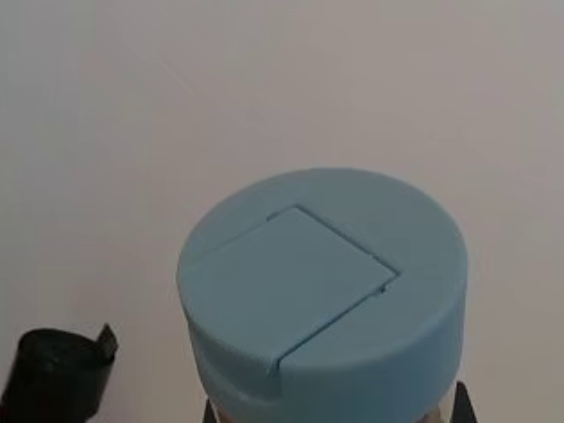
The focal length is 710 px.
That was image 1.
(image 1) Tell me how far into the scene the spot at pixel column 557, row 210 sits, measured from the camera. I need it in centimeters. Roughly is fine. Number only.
39
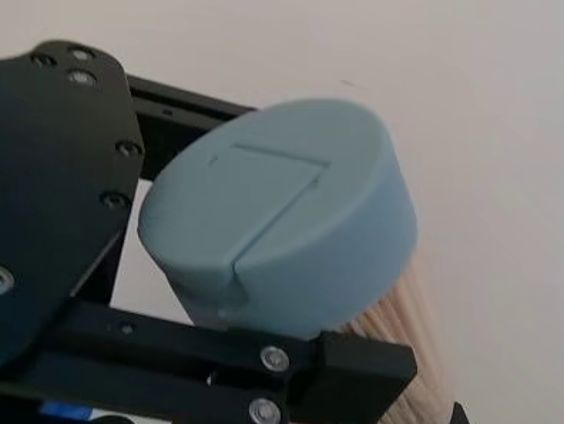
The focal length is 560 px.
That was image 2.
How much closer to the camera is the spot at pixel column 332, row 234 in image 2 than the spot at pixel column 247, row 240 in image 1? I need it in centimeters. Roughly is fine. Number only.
3
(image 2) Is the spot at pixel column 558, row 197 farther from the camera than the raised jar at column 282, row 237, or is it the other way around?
spot at pixel column 558, row 197
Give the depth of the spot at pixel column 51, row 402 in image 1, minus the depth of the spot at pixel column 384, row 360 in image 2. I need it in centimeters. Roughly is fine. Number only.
26
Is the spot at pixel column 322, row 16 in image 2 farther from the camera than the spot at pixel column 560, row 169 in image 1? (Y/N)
Y
